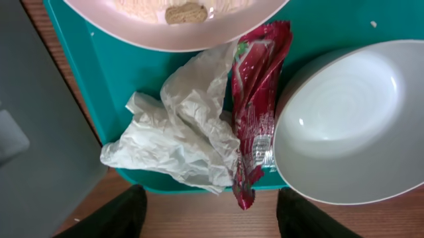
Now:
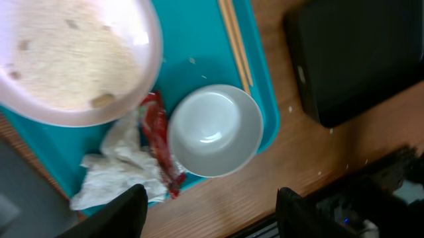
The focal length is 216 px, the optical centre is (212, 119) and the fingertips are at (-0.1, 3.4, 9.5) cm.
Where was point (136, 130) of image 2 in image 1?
[225, 82]
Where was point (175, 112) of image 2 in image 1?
[300, 76]
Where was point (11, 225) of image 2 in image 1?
[12, 159]
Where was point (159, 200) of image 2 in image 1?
[214, 191]
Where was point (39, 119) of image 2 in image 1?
[83, 13]
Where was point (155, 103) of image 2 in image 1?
[270, 44]
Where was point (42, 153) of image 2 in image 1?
[80, 70]
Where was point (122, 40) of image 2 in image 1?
out of view
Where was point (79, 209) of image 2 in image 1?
[109, 165]
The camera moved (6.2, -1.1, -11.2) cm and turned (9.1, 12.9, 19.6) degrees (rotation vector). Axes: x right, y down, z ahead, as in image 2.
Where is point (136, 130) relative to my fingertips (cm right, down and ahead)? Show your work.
Same point in image 1: (225, 82)
Lens distortion: small
Corrected for the turn = (225, 82) rotated by (-9.1, -12.9, -19.6) degrees = (170, 122)
Shift in x = 170 - 136 = 34 px
Pixels from centre = 170 - 212 = -42 px
Depth = (focal length * move right - pixels from centre * move ahead) / shift = (216 * 6.2 - (-42) * (-11.2)) / 34 = (1339.2 - 470.4) / 34 = 868.8 / 34 = 25.6 cm
Right of the camera = (x - centre x) * depth / focal length = (136 - 212) * 25.6 / 216 = -9.0 cm
Down from the camera = (y - centre y) * depth / focal length = (130 - 119) * 25.6 / 216 = 1.3 cm
From the fingertips = (right, down, depth) - fingertips = (-9.0, 1.3, 25.6) - (-0.1, 3.4, 9.5) = (-8.9, -2.1, 16.1) cm
If I closed now, would that point be between the fingertips? no
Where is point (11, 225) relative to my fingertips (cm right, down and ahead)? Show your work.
Same point in image 1: (12, 159)
Lens distortion: small
Corrected for the turn = (12, 159) rotated by (-9.1, -12.9, -19.6) degrees = (-83, 317)
Shift in x = -83 - 11 = -94 px
Pixels from centre = -83 - 212 = -295 px
Depth = (focal length * move right - pixels from centre * move ahead) / shift = (216 * 6.2 - (-295) * (-11.2)) / (-94) = (1339.2 - 3304) / (-94) = -1964.8 / (-94) = 20.9 cm
Right of the camera: about -19.6 cm
Down from the camera: about 10.3 cm
From the fingertips = (right, down, depth) - fingertips = (-19.6, 10.3, 20.9) - (-0.1, 3.4, 9.5) = (-19.5, 6.9, 11.4) cm
If I closed now, would that point be between the fingertips? no
